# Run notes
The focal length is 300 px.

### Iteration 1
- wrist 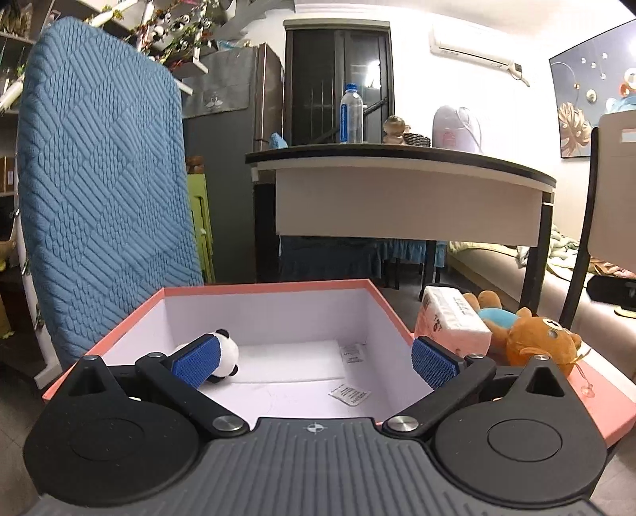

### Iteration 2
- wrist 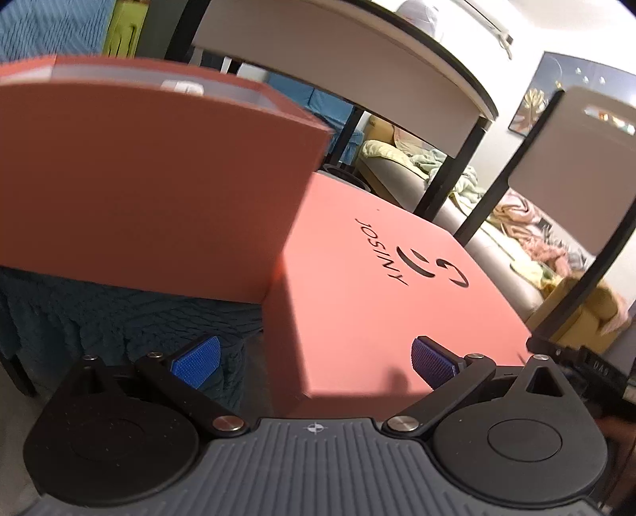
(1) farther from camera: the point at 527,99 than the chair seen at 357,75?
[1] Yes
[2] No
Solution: [1]
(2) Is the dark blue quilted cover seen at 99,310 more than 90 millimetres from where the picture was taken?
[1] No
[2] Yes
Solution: [2]
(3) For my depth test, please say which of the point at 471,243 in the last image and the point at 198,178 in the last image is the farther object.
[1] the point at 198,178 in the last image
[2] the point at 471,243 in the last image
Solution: [2]
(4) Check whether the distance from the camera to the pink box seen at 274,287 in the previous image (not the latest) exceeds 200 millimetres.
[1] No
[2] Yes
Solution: [2]
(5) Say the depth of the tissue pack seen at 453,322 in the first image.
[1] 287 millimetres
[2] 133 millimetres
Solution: [1]
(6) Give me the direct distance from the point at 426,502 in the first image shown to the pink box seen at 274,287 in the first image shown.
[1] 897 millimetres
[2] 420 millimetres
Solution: [2]
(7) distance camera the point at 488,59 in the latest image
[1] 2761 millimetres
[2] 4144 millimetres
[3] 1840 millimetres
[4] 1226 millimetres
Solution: [3]
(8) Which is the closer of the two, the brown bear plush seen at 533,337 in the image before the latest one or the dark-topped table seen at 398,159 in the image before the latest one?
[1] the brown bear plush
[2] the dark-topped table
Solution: [1]
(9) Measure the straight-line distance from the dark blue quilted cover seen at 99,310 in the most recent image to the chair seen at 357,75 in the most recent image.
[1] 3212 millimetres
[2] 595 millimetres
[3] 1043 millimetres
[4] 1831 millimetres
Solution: [2]
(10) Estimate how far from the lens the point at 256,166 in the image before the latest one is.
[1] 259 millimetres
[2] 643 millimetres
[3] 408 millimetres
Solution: [2]
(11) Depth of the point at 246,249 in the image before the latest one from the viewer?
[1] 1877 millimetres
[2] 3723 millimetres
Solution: [1]
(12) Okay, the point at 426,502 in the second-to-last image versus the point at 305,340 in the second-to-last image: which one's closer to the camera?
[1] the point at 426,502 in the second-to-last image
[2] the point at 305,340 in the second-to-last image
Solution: [1]
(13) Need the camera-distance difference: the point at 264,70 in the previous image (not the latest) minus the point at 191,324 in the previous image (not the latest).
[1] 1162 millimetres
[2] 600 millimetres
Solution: [1]
